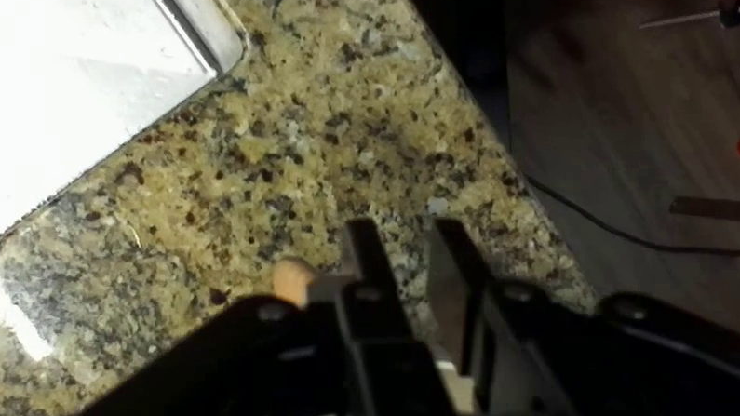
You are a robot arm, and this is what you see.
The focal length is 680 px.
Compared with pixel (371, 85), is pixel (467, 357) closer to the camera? yes
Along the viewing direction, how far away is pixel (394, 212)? 40.2 cm
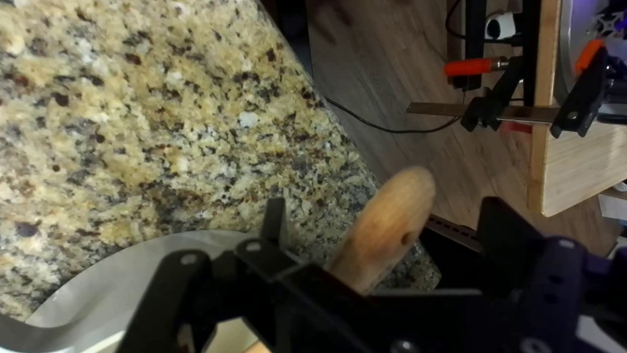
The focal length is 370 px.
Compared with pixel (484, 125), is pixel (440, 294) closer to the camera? yes
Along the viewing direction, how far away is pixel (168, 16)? 21.0 cm
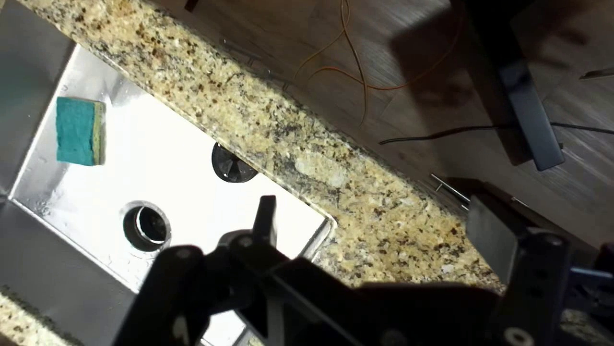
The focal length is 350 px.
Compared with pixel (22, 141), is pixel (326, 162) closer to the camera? yes
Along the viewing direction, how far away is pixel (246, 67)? 40.6 cm
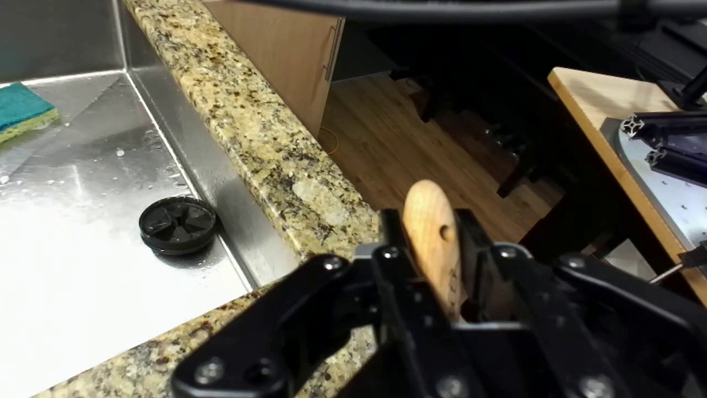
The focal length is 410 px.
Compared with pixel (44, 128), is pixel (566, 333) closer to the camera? yes
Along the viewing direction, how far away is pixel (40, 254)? 44.9 cm
